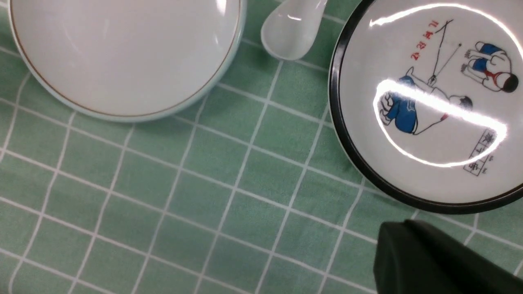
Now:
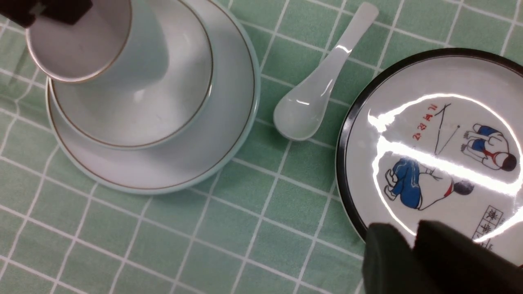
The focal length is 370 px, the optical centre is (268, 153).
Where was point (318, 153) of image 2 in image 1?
[309, 77]
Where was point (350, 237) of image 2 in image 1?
[341, 163]
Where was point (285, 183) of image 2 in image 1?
[275, 109]
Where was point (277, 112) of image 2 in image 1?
[265, 30]
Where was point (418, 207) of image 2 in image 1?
[413, 132]
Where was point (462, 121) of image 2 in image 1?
[464, 39]
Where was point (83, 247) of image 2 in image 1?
[67, 179]
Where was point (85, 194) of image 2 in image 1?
[63, 124]
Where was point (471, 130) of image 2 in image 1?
[473, 49]
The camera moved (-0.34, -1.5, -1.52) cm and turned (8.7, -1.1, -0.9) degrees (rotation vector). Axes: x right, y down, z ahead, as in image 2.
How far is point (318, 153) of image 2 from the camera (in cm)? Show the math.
Match in image 1: (309, 77)
Lens distortion: small
Corrected for the turn = (309, 77) rotated by (-8.7, 1.1, 0.9) degrees = (316, 135)
Shift in y = 135 - 153 = -18 px
Pixels from centre = 135 - 153 = -18 px
Depth = (focal length * move down - pixels from centre * move ahead) / shift = (370 * (-1.5) - (-18) * (-1.52)) / (-18) = (-555 - 27.36) / (-18) = -582.36 / (-18) = 32.4 cm
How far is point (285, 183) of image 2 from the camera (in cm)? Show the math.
Match in image 1: (275, 109)
Lens distortion: small
Corrected for the turn = (275, 109) rotated by (-8.7, 1.1, 0.9) degrees = (282, 166)
Shift in y = 166 - 183 = -17 px
Pixels from centre = 166 - 153 = 13 px
Depth = (focal length * move down - pixels from centre * move ahead) / shift = (370 * (-1.5) - 13 * (-1.52)) / (-17) = (-555 - (-19.76)) / (-17) = -535.24 / (-17) = 31.5 cm
